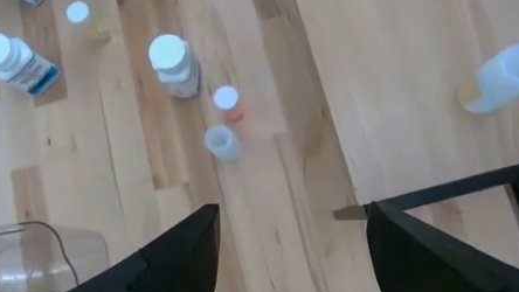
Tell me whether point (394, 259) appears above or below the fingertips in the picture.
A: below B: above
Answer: A
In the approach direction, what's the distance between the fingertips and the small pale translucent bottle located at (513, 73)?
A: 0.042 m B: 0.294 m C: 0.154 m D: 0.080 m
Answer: C
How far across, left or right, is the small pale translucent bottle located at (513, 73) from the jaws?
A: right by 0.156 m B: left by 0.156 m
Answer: A
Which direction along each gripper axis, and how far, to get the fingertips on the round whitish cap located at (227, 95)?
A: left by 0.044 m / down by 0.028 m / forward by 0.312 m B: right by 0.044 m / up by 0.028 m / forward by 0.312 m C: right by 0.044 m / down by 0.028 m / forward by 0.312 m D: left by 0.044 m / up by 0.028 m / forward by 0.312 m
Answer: A
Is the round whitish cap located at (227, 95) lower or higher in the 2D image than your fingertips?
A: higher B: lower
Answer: A
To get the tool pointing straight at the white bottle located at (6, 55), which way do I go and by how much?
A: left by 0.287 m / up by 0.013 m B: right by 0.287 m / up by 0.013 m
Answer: A
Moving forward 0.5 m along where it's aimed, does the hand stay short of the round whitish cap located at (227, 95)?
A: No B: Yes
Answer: A
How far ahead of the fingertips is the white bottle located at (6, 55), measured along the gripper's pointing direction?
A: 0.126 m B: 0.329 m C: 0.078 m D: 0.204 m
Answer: B
